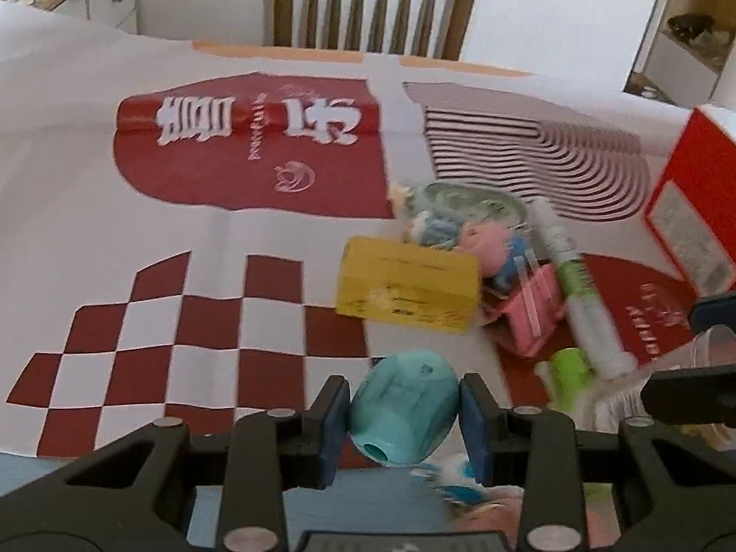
real length of the yellow box at 391,282:
0.07 meters.
the teal egg-shaped sharpener at 402,410 distance from lens:
0.14 meters.
the teal egg-shaped sharpener at 402,410 physical width:
0.03 meters.
3D dist the teal egg-shaped sharpener at 402,410 to the yellow box at 391,282:
0.12 meters.
the yellow box at 391,282 range from camera:
0.25 meters.
the yellow box at 391,282 breadth:
0.04 meters.
